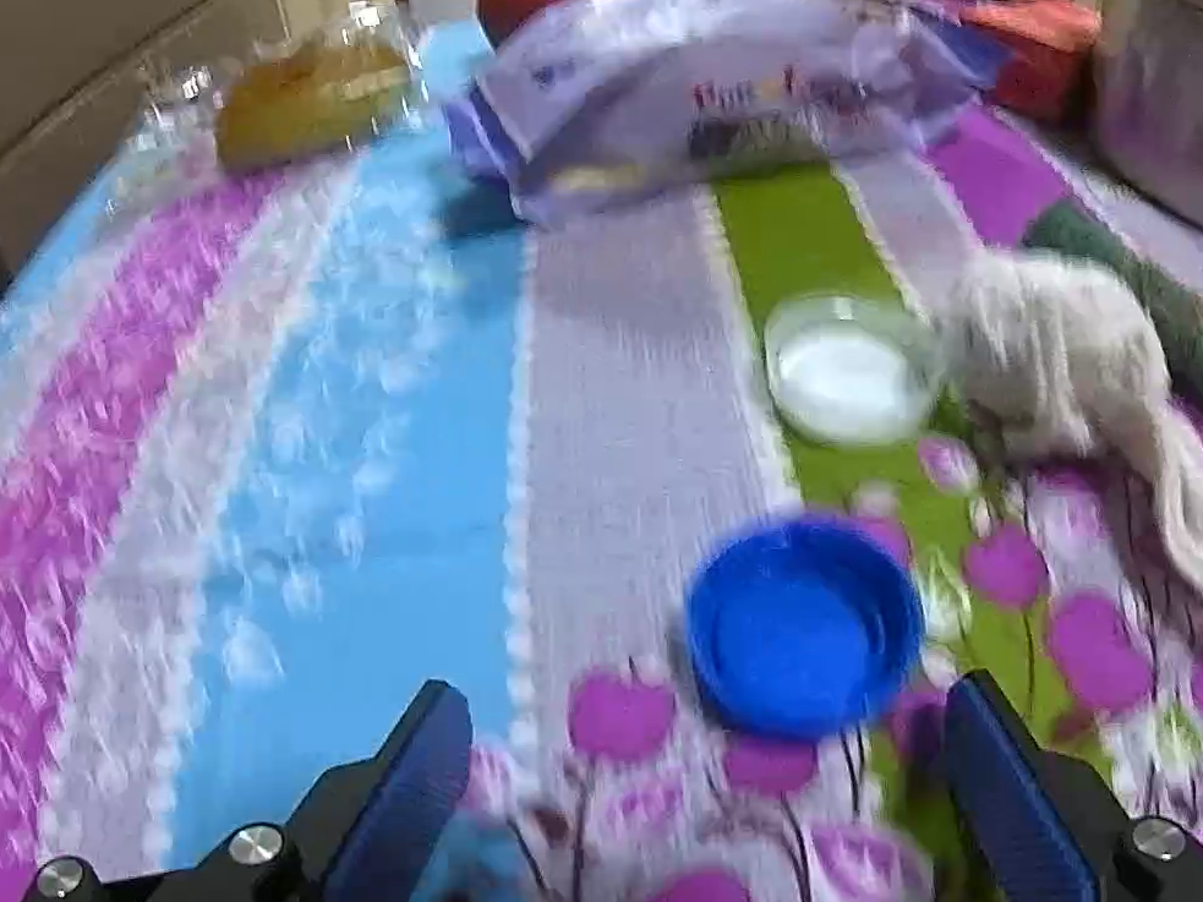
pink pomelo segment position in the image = no pink pomelo segment visible
depth of the flowered tablecloth at (337,479) = 15.8cm
